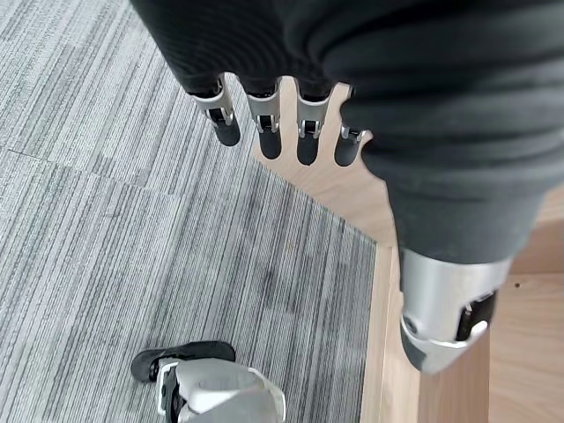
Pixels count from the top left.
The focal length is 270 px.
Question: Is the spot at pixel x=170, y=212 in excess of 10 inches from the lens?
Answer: yes

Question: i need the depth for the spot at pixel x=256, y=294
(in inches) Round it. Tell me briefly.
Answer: From where the picture was taken, the spot at pixel x=256, y=294 is about 24 inches away.

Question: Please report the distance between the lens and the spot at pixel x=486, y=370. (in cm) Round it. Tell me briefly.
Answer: The spot at pixel x=486, y=370 lies at roughly 71 centimetres from the camera.

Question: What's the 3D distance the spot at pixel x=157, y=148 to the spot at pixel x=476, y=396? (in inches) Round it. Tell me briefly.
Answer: distance from the spot at pixel x=157, y=148 to the spot at pixel x=476, y=396 is roughly 37 inches

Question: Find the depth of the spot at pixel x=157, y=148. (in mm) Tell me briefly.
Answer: The spot at pixel x=157, y=148 lies at roughly 577 millimetres from the camera.

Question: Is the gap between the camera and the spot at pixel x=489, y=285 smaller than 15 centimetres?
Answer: yes

